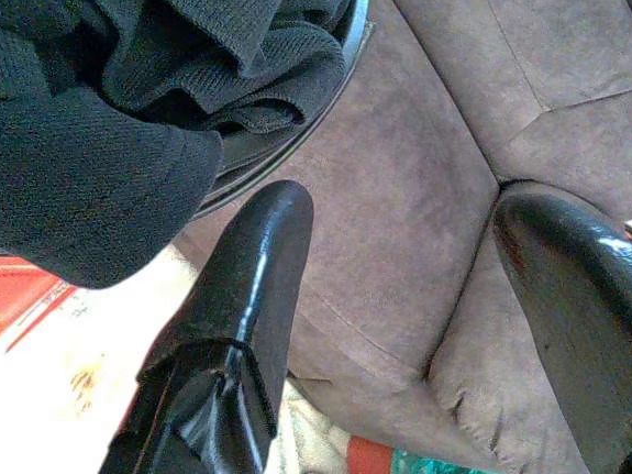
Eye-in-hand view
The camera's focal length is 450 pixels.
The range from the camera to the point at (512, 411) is 580 millimeters.
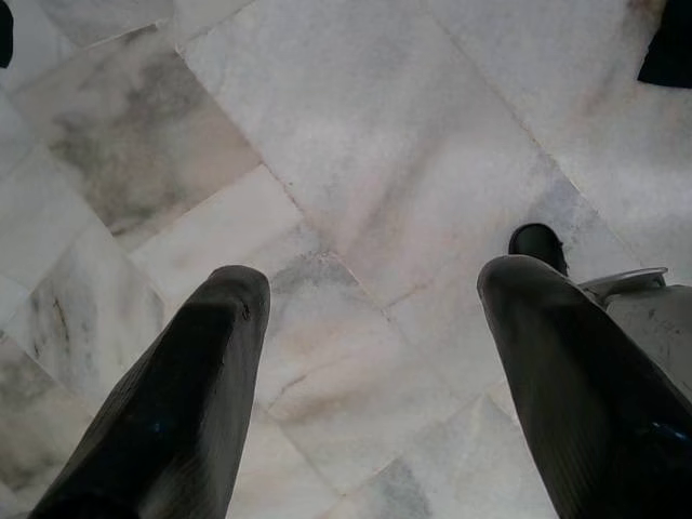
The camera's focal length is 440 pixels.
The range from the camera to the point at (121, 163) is 734 millimeters.
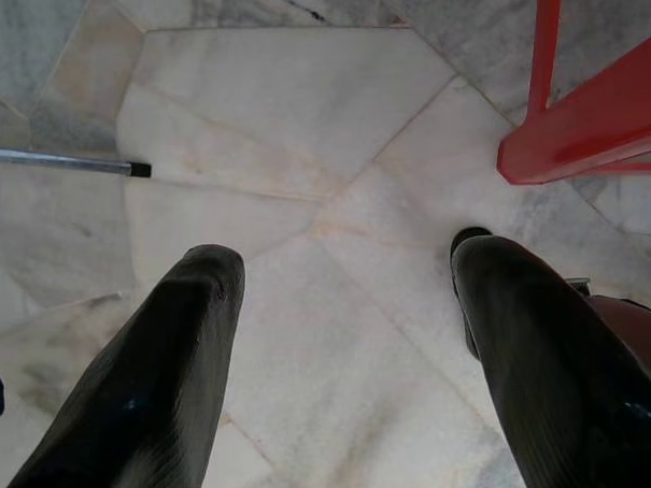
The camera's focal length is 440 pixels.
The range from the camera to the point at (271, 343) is 694 millimeters.
